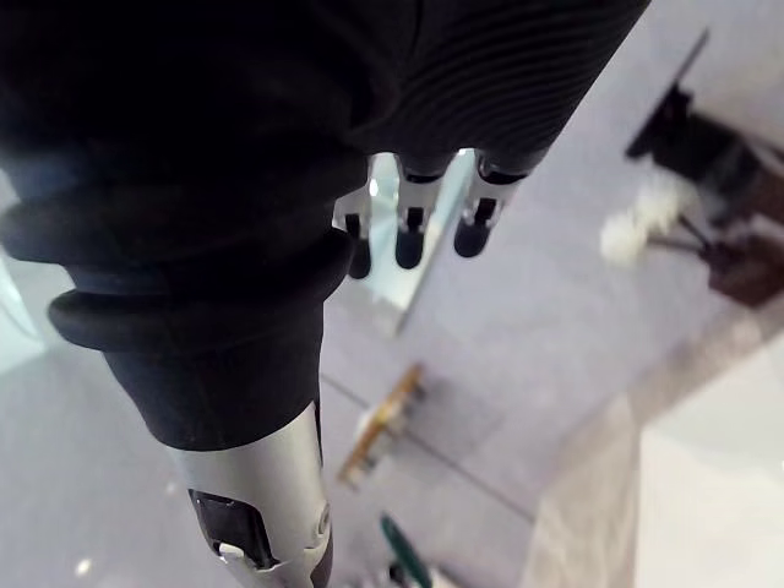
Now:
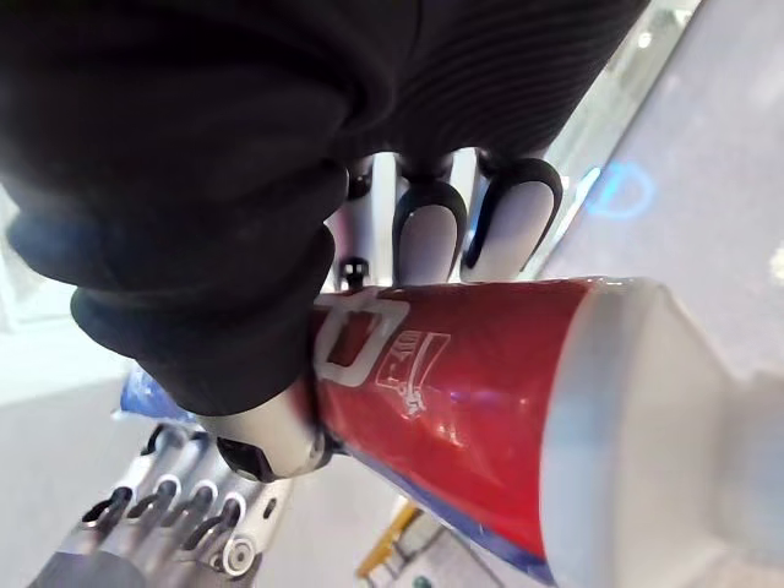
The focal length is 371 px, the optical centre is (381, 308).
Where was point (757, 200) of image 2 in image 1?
[600, 201]
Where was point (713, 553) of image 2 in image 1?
out of view
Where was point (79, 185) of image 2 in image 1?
on the gripper
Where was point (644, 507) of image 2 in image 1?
out of view
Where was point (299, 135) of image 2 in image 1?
on the gripper
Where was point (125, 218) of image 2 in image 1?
on the gripper
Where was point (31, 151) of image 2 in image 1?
on the gripper
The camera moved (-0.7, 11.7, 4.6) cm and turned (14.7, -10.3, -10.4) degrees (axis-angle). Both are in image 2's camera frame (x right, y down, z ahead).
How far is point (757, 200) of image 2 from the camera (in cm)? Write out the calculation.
Same point in image 1: (600, 201)
Lens distortion: small
Corrected for the turn = (600, 201) rotated by (-14.7, 10.3, 10.4) degrees = (703, 343)
Disparity in y = 343 - 200 = 143 px
Pixels from centre = 343 - 308 = 35 px
Depth = (focal length * move down - pixels from centre * move ahead) / disparity = (371 * 11.7 - 35 * 4.6) / 143 = (4340.7 - 161) / 143 = 4179.7 / 143 = 29.2 cm
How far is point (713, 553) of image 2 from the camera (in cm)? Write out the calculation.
Same point in image 1: out of view, so can't triangulate
Depth by eye: about 5.0 cm
